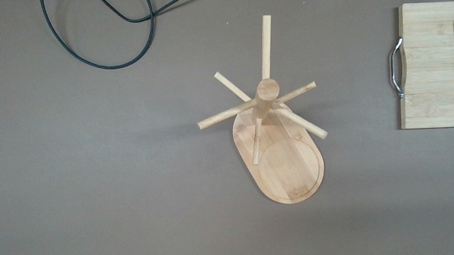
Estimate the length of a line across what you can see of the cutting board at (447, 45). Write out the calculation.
Actual size ≈ 23.7 cm
Opposite edges: (446, 1), (449, 126)
Size in the image = √((449 - 446)² + (126 - 1)²) = 125 px
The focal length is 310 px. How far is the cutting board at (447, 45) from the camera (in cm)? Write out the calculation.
Distance from the camera = focal length × actual size / size in the image = 310 × 23.7 / 125 = 58.8 cm
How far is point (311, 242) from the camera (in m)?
0.63
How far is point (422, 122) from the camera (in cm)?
60.6
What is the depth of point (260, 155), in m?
0.62
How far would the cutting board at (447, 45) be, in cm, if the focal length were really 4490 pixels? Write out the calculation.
Distance from the camera = focal length × actual size / size in the image = 4490 × 23.7 / 125 = 851.3 cm
